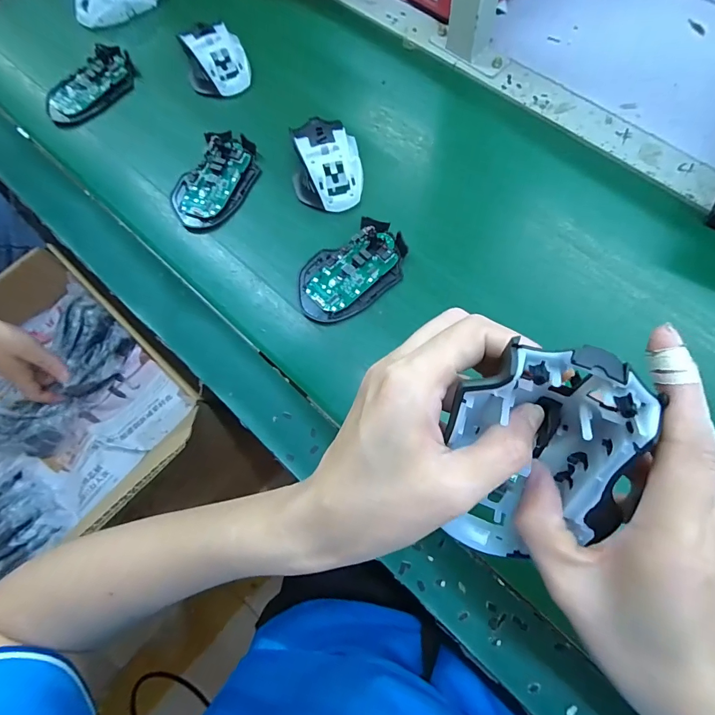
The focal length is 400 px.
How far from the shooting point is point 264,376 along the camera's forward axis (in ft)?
1.200

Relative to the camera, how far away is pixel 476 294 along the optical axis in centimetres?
37.6

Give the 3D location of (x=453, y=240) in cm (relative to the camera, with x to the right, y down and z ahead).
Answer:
(9.8, -11.9, 40.2)

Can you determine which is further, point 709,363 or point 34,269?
point 34,269

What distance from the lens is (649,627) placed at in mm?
139

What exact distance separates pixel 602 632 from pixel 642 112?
0.526 metres

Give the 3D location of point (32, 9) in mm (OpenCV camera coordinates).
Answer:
(-458, -492, 588)

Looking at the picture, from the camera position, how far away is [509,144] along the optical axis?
431 millimetres

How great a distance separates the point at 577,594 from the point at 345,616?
0.310m

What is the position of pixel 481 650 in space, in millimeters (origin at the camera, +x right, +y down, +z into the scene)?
(89, 209, 283)

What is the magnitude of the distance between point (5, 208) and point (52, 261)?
18.5 cm

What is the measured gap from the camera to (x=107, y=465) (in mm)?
560

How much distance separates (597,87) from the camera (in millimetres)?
453

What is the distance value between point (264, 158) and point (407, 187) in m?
0.160

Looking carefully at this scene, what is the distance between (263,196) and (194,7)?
0.328 metres

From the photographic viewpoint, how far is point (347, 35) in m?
0.504

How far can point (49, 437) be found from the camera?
58.0 centimetres

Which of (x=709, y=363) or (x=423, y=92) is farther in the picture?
(x=423, y=92)

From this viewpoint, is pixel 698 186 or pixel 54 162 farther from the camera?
pixel 54 162

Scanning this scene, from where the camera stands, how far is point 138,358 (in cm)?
59.8

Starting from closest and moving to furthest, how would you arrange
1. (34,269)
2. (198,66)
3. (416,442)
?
(416,442) < (198,66) < (34,269)

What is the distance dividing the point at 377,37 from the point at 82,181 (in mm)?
389

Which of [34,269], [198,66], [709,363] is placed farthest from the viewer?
[34,269]
